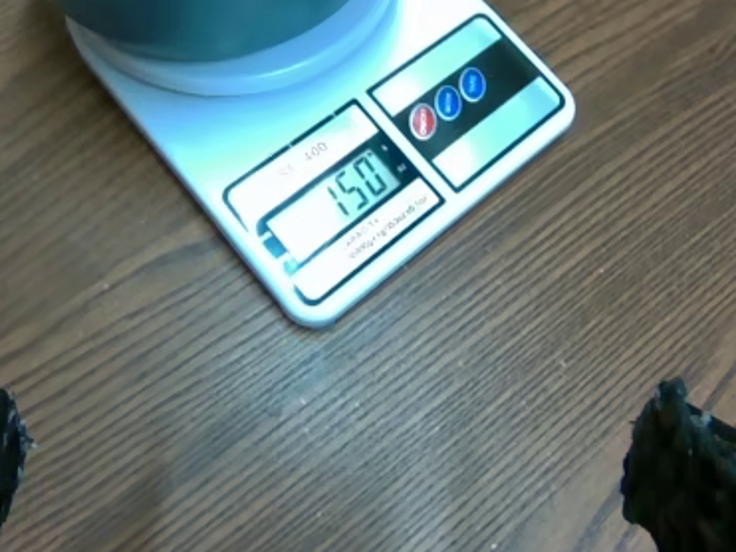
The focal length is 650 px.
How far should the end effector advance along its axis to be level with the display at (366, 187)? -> About 15.5cm.
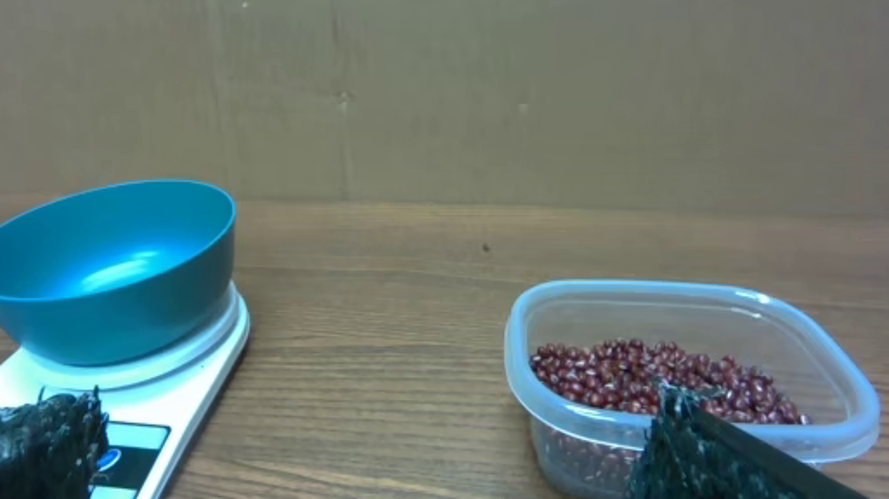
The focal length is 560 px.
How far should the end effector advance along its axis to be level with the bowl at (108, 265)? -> About 30.8cm.
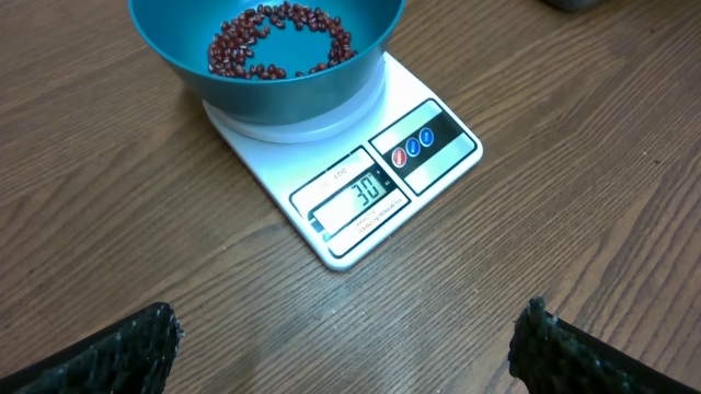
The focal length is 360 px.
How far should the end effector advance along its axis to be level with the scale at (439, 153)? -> About 18.4cm.
